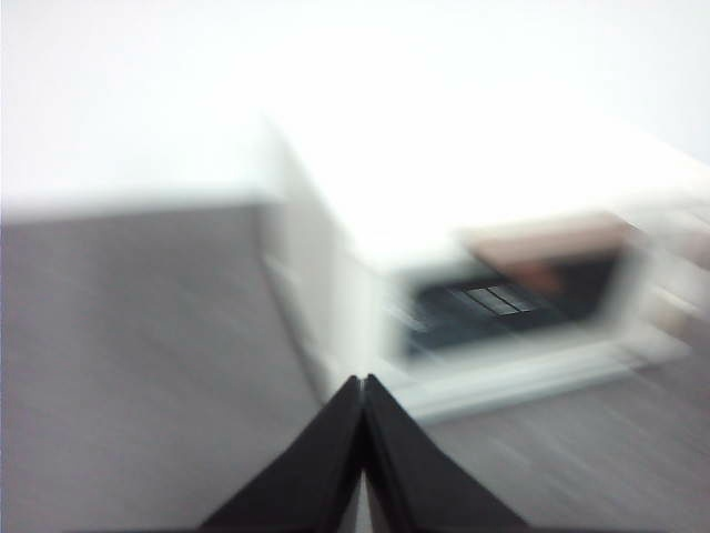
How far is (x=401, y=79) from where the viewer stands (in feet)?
2.33

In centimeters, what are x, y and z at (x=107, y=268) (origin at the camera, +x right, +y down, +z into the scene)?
(-29.7, 0.1, 58.7)

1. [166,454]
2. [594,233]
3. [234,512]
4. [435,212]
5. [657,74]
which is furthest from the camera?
[657,74]

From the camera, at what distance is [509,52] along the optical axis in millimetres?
739

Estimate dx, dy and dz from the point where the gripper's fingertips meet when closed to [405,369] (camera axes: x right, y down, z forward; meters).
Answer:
(0.033, 0.052, 0.279)

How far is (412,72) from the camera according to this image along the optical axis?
2.334 ft

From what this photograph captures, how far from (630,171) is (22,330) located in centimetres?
57.6

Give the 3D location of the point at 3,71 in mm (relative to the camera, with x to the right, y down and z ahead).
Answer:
(-399, -217, 558)

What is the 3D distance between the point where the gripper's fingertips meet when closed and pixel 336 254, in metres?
0.22

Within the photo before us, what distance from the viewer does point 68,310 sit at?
1.709 ft

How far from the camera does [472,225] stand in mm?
338

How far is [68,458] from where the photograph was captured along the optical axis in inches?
15.16

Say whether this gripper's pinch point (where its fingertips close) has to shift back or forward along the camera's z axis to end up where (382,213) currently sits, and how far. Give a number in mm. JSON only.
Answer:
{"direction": "forward", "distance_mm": 198}

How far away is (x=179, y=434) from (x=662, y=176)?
45.3 centimetres

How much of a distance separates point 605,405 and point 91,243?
0.60m

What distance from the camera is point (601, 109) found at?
87.1 centimetres

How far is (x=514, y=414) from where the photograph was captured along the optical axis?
469 mm

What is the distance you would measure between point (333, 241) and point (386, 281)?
45mm

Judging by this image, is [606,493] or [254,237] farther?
[254,237]

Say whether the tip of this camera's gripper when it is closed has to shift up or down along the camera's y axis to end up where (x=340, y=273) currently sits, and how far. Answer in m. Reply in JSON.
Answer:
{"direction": "up", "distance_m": 0.025}

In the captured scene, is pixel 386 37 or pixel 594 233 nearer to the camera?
pixel 594 233

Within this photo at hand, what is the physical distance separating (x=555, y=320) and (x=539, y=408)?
9.5cm

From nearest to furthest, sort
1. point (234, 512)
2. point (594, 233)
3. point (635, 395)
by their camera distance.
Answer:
point (234, 512) < point (594, 233) < point (635, 395)

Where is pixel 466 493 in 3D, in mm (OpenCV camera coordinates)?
(14, 32, 71)

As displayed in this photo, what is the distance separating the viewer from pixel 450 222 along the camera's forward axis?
1.082ft

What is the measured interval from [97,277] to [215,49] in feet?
1.00

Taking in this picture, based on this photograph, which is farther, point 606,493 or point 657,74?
point 657,74
